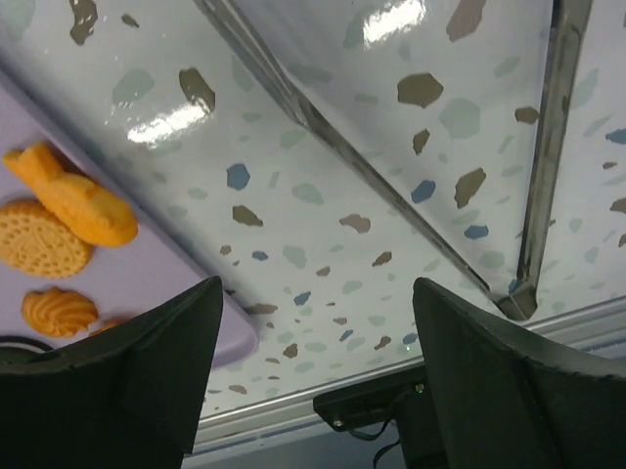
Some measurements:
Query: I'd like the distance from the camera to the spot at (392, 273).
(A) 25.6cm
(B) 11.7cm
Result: A
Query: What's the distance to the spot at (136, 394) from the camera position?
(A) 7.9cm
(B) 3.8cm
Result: A
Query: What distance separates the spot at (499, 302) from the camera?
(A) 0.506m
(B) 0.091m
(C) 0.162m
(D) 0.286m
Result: D
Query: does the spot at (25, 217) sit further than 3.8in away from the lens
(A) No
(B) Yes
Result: B
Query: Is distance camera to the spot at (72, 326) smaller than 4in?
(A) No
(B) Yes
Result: A
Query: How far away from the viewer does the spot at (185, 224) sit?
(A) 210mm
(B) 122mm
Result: A
